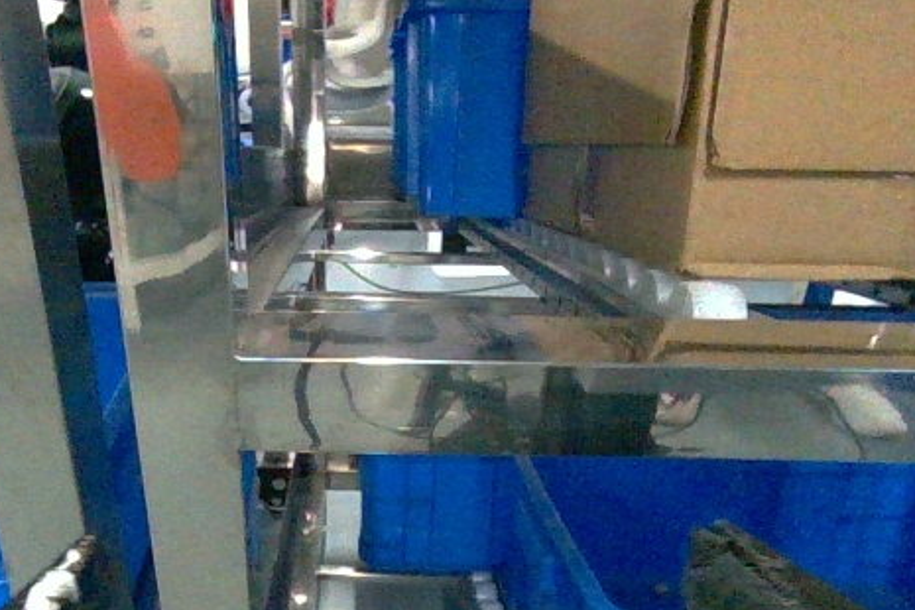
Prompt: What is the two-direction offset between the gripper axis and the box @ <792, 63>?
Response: 168 mm right, 19 mm up.

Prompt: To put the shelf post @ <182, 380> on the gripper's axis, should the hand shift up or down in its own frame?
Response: Down.

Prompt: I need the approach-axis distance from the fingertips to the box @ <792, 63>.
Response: 250 mm.

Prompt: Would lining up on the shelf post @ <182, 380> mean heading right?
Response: No.

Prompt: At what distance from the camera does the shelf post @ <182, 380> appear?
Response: 264 mm.

